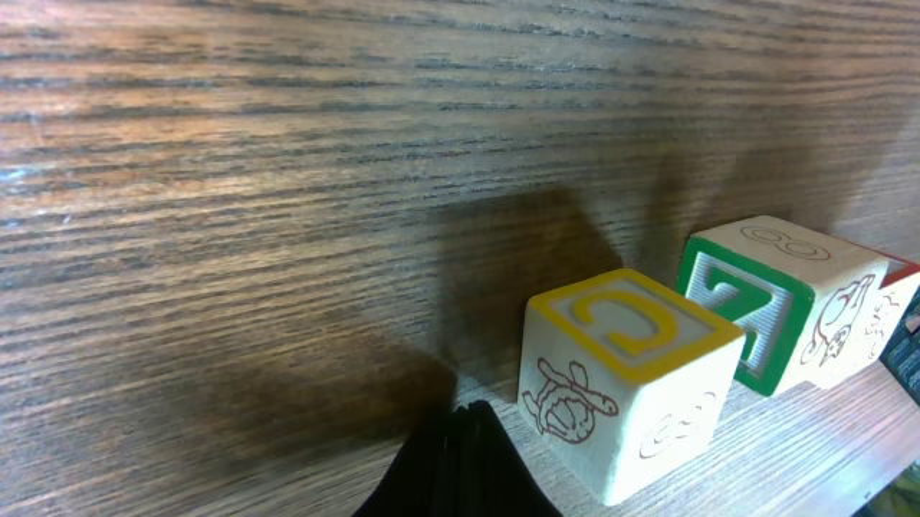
The width across the yellow-faced cube @ (x=630, y=354) works out to 4.2 cm.
From the yellow-faced cube @ (x=630, y=354) to the green-faced cube @ (x=784, y=279) it is 4.3 cm.
The green-faced cube @ (x=784, y=279) sits 9.6 cm from the camera.
The image puts the yellow-faced cube @ (x=630, y=354) at a depth of 8.0 cm.
